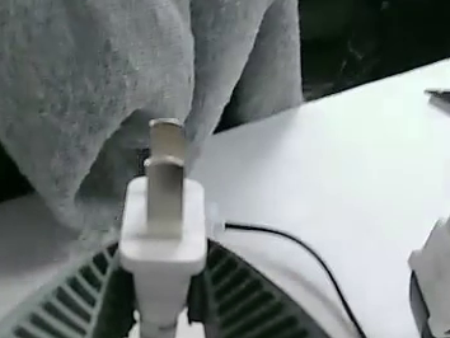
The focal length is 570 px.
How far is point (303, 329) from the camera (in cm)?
9.6
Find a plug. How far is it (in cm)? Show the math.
Position in the image: (163, 233)
Opposite edges: (120, 247), (206, 247)
Apparent size = 206 − 120 = 86 px
Real size ≈ 1.7 cm
Distance from the camera = focal length × real size ÷ apparent size = 570 × 1.7 ÷ 86 = 11.3 cm
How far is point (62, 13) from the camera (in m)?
0.316
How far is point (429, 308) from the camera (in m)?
0.264
